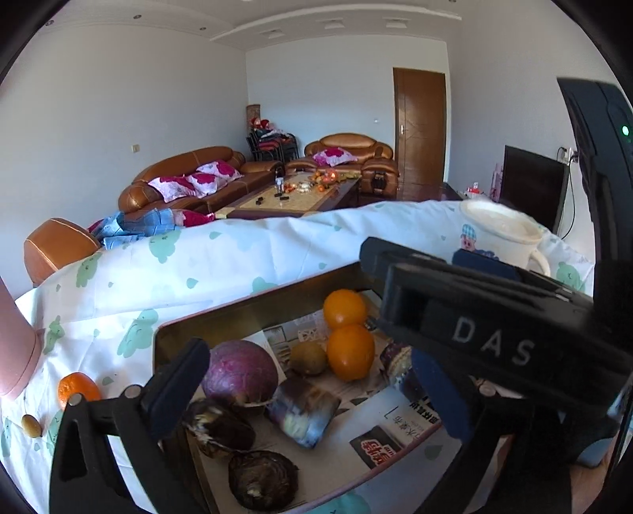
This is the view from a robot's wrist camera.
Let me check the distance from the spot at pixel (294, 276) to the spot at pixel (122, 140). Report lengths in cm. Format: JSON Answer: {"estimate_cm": 284.0}
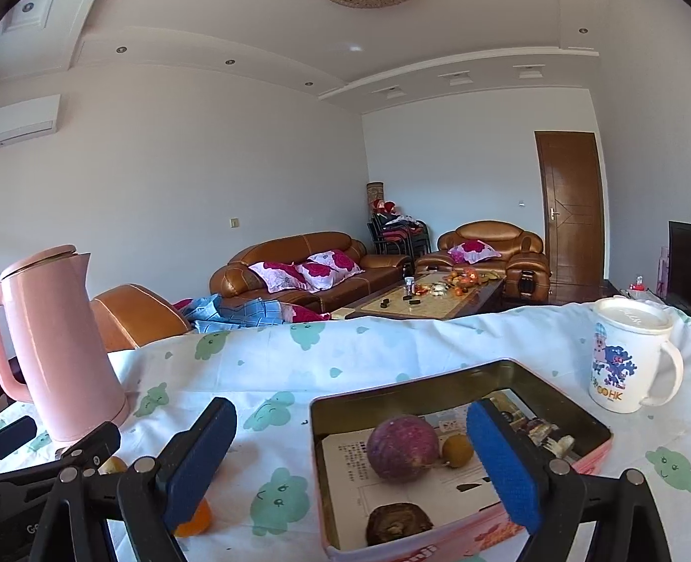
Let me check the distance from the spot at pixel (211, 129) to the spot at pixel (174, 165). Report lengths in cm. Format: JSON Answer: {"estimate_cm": 56.7}
